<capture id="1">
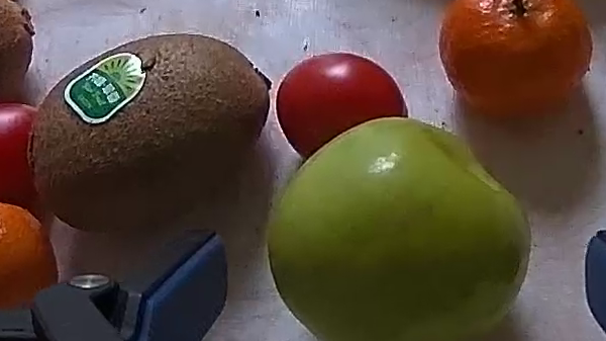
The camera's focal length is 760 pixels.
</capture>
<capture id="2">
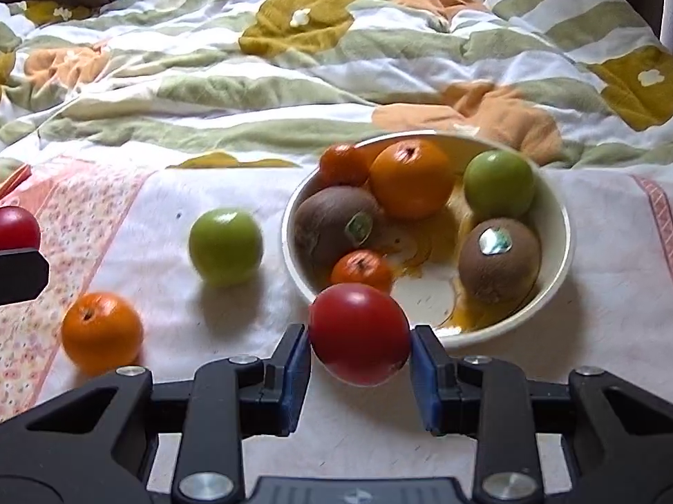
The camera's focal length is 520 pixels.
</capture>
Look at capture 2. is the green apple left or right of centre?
Left
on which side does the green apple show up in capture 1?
Right
